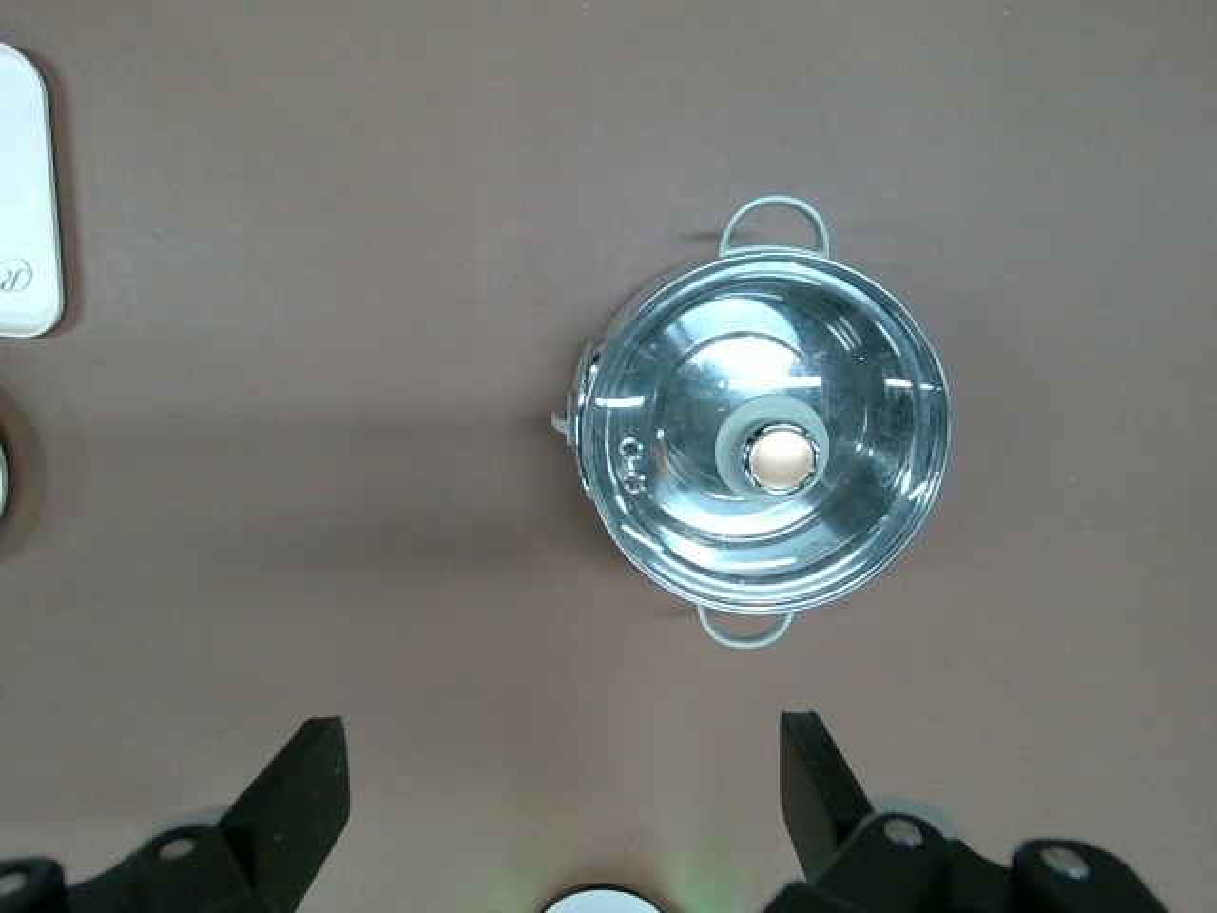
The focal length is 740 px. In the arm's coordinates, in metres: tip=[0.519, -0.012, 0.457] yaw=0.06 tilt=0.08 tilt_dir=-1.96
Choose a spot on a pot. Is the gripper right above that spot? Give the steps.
Pot: pixel (765, 447)
Going straight down, the gripper lands at: (610, 451)
Gap right in the picture ≈ 0.094 m
Gap up in the picture ≈ 0.013 m
Picture right, in the arm's axes = (cos(yaw), sin(yaw)) = (cos(0.06), sin(0.06)) = (0.998, 0.060)
Picture up, in the arm's axes = (-sin(yaw), cos(yaw)) = (-0.060, 0.998)
Move = gap right × picture right + gap up × picture up = 0.094 × (0.998, 0.060) + 0.013 × (-0.060, 0.998) = (0.093, 0.019) m
Goal = tip + move = (0.519, -0.012) + (0.093, 0.019) = (0.612, 0.007) m
Length of the move = √(0.093² + 0.019²) = 0.095 m
Lined up (within 0.02 m)? 0.095 ≥ 0.02, so no
